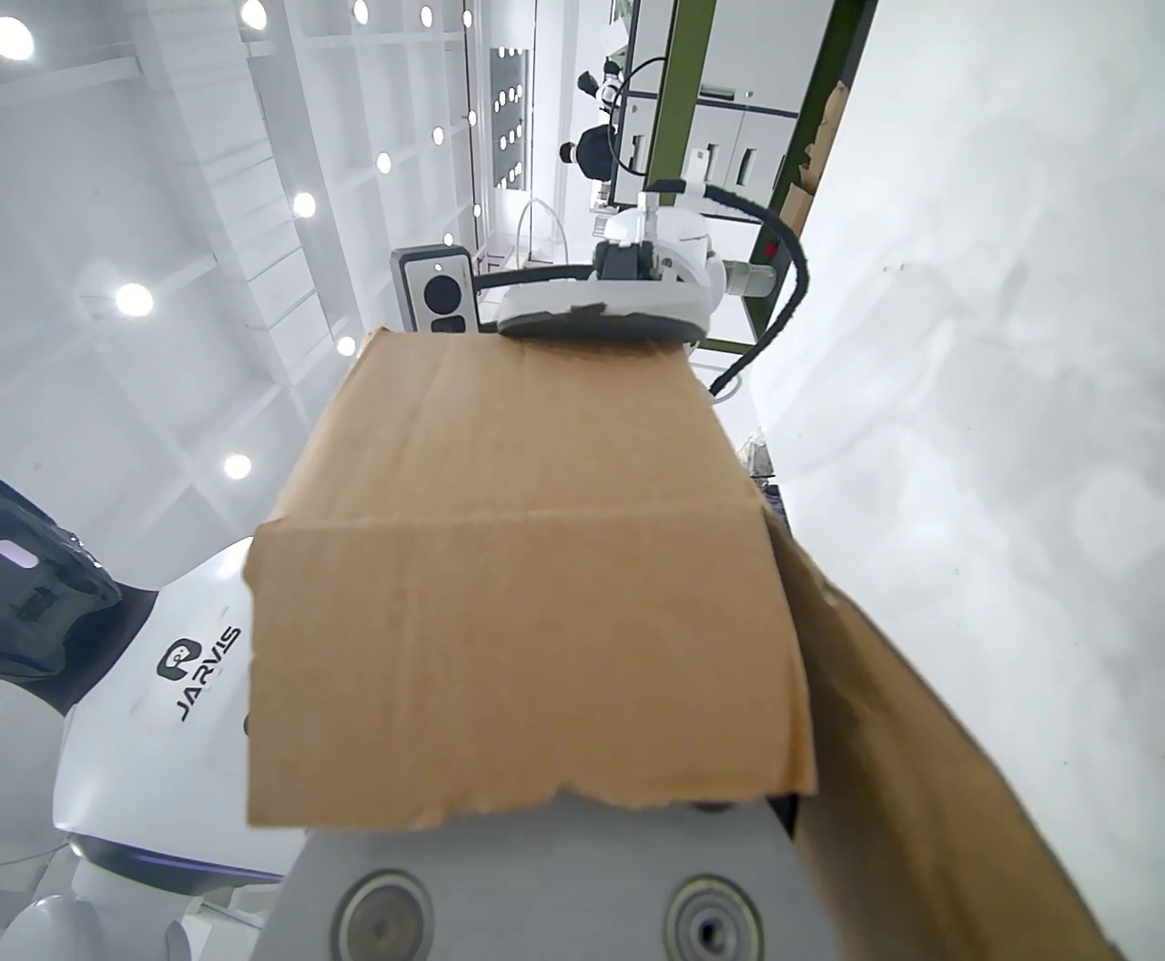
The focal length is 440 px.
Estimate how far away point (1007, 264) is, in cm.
21.2
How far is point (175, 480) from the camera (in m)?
3.280
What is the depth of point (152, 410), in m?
3.078
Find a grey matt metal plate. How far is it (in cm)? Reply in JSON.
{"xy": [572, 879], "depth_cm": 4.5}
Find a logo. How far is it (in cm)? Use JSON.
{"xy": [184, 649], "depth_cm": 31.9}
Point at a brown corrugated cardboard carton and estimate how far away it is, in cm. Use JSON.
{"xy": [511, 571], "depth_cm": 6.0}
